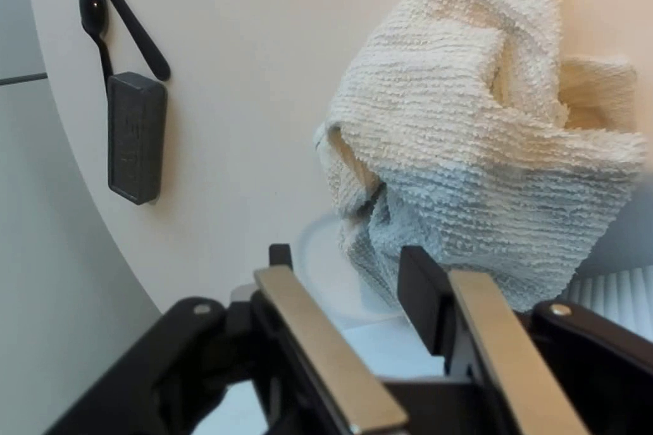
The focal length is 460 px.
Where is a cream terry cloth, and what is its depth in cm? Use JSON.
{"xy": [462, 138], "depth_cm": 22.5}
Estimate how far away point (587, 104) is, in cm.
26.2
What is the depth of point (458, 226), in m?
0.235
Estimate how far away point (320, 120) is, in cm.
36.4
